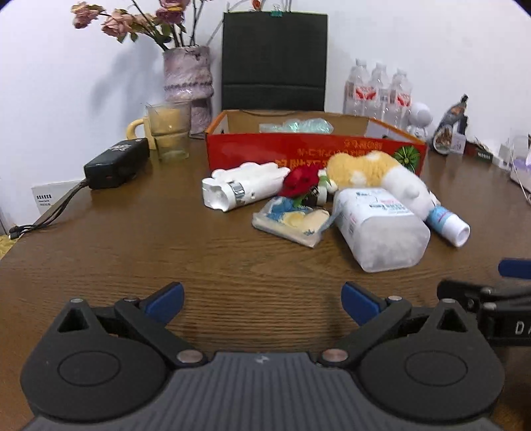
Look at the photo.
**Question:** Relative to the camera, where is the orange-and-white plush cat? Axes are x right, y up, z backward; units are centimeters.
**Answer:** (12.7, 5.6, -26.2)

**Question:** With the camera at the origin and axes x right, y up, z backward, what are the coordinates of the red flower in centimeters?
**Answer:** (3.8, 4.4, -25.6)

**Question:** how far is the plastic packet from the camera along each axis (x right, y up, z backward)? give three numbers in centimeters.
**Answer:** (2.5, 0.0, -22.4)

**Question:** What is the 3D position of the blue-and-white tube relative to the camera, given as x, y, z in centimeters with axes x right, y up, z backward?
**Answer:** (19.9, -0.1, -21.5)

